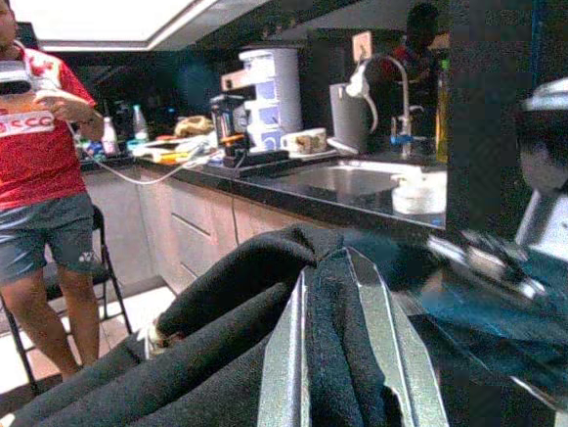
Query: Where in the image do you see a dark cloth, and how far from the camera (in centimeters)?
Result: [214, 371], 10.8 cm
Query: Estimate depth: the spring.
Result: This image doesn't seem to have a spring in it.
